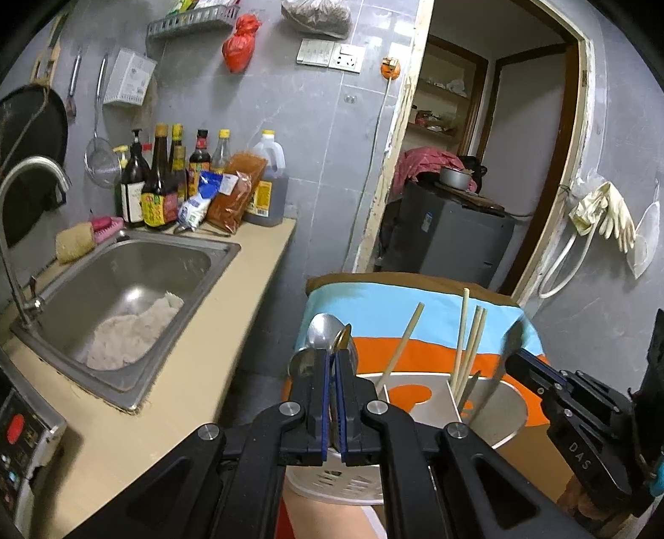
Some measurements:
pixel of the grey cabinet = [453, 237]
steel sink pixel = [122, 284]
